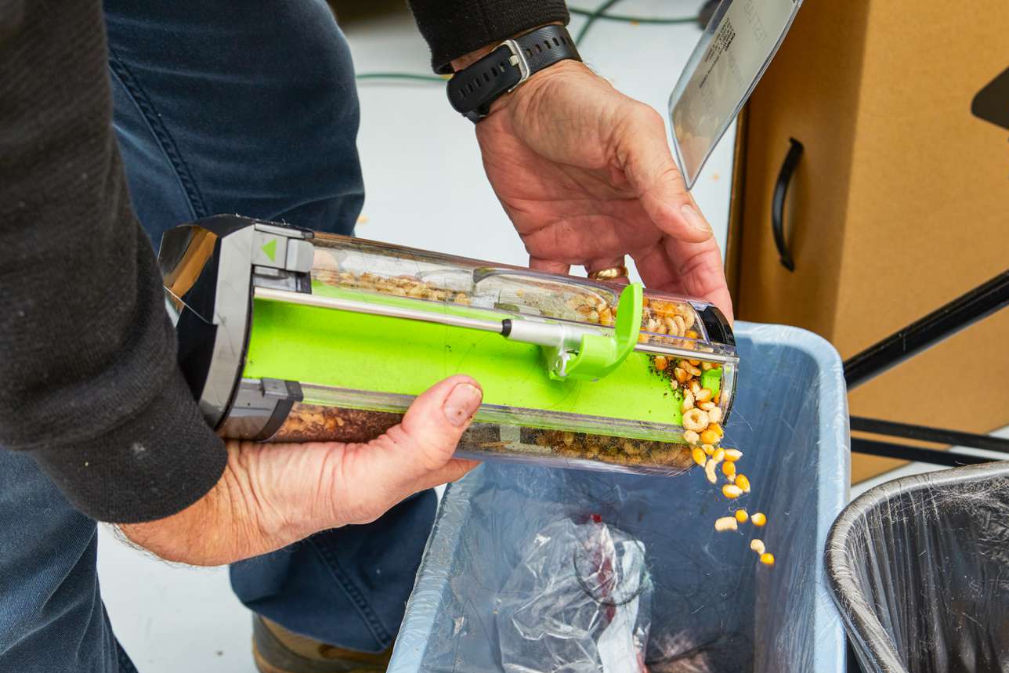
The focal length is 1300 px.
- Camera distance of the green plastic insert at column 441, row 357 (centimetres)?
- Approx. 69.3 cm
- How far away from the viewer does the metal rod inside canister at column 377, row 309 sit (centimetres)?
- Approx. 65.5 cm
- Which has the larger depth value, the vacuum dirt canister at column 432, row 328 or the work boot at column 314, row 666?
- The work boot
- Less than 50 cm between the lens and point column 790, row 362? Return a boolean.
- False
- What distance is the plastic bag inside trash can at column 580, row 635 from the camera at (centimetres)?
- Approx. 89.7 cm
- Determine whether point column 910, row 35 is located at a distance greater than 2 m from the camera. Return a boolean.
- False
